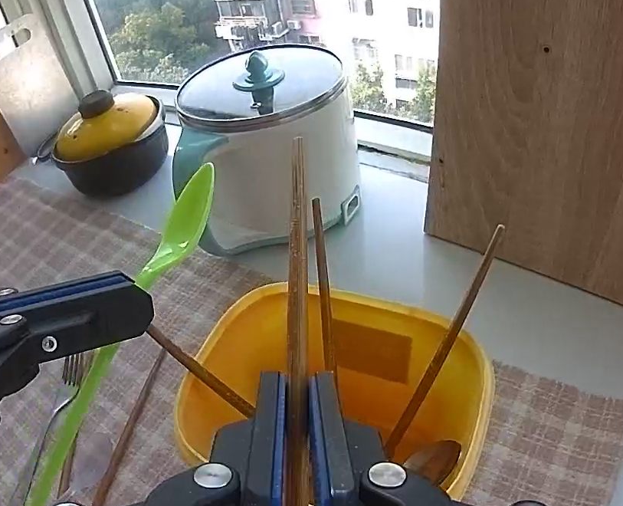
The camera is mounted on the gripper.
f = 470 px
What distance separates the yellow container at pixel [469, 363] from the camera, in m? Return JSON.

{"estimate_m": 0.219}

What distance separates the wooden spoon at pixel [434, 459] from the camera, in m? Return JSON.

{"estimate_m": 0.213}

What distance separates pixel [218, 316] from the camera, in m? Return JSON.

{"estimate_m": 0.429}

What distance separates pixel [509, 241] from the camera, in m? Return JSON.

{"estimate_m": 0.415}

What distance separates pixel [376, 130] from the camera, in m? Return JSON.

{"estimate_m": 0.577}

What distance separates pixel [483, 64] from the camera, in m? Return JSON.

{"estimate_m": 0.339}

